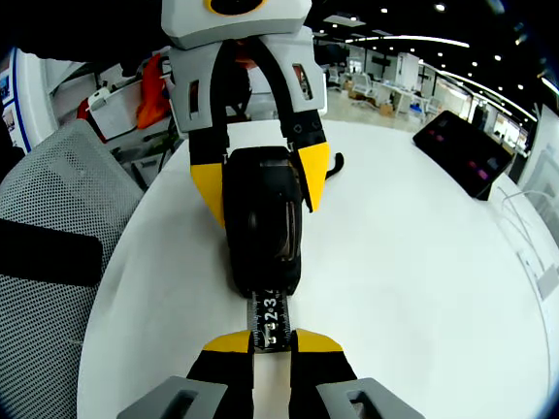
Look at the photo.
What distance separates pixel [143, 147] from the camera (metres)?
Answer:
Approximately 1.323 m.
Say how far the case at pixel [263, 230] is from the blade at pixel [271, 322]. (in metres)
Answer:
Approximately 0.058 m.
How far apart are pixel [143, 181] and pixel [143, 147] in real space, point to point (metres)?
Answer:
Approximately 0.291 m.
What's the range from the camera to the case at pixel [263, 230] (metres)?
Answer:
Approximately 0.111 m.
distance camera the blade at pixel [271, 322]
(in metres)
Answer:
Approximately 0.112 m.
Pixel [221, 300] from pixel [200, 320], distance (metres)?
Answer:
Approximately 0.022 m.
ok so pixel [143, 181] and pixel [310, 291], which one is further away from the camera in this shot
Answer:
Pixel [143, 181].
